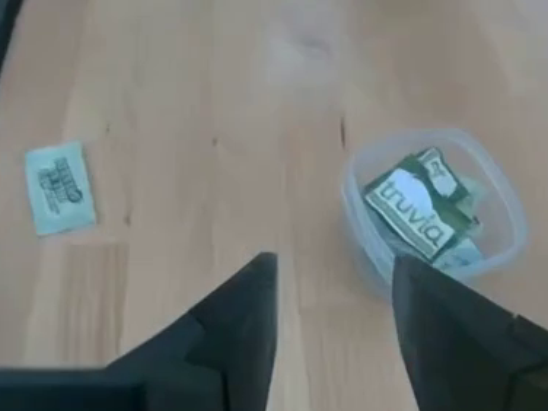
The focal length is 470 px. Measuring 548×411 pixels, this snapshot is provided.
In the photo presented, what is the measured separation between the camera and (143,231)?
0.897 feet

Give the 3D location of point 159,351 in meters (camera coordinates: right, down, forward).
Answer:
(-0.015, 0.020, 0.063)

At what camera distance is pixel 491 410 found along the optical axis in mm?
62

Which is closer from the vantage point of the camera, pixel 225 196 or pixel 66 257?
pixel 66 257

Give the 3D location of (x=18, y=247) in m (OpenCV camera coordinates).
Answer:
(-0.140, 0.023, 0.262)

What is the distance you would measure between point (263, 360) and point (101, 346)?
18.3cm

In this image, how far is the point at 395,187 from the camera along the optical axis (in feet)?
0.81

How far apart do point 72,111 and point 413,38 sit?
268mm

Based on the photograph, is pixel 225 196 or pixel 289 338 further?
pixel 225 196

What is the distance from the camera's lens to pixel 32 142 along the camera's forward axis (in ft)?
0.98

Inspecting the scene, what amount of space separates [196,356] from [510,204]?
0.22 m

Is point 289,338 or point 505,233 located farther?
point 289,338

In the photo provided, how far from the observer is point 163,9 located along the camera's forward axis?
0.37 metres

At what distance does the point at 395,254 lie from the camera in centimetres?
22.7

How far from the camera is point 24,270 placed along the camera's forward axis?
0.26 metres

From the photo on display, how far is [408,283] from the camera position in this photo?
90 millimetres

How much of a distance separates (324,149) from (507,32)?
0.720ft
